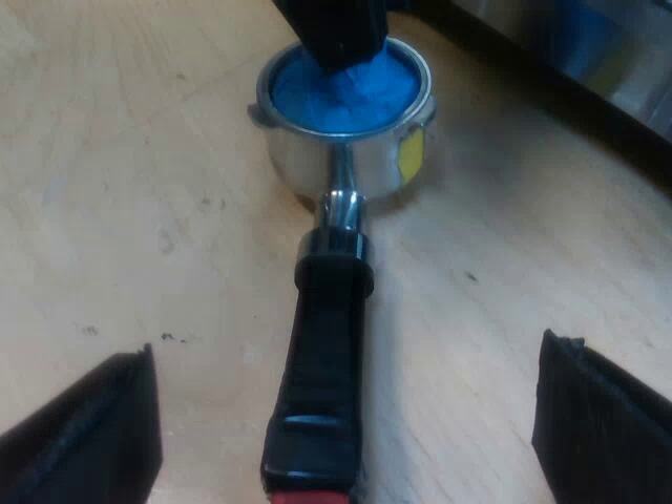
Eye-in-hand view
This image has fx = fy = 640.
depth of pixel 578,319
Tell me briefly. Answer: About 8.2 inches from the camera.
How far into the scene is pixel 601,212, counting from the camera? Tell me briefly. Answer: About 9.1 inches from the camera.
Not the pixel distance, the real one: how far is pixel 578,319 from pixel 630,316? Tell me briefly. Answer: Roughly 0.6 inches in a straight line.
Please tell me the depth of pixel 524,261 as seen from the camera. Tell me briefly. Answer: 8.7 inches from the camera.
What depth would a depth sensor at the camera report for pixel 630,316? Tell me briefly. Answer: Somewhere near 8.2 inches.
